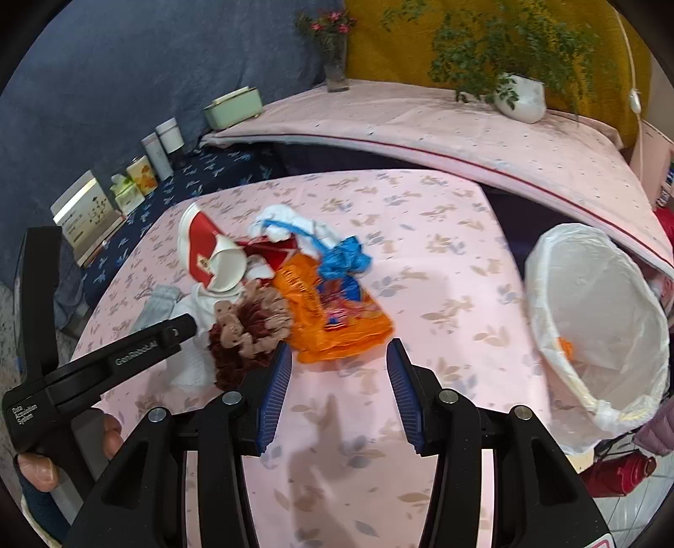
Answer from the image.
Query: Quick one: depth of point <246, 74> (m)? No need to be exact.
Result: 0.76 meters
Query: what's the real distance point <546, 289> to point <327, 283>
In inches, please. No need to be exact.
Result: 9 inches
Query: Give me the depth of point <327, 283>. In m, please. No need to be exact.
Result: 0.26 meters
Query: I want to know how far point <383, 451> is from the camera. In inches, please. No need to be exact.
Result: 6 inches
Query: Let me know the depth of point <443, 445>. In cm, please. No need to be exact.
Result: 6 centimeters
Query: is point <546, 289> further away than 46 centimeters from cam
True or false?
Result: False
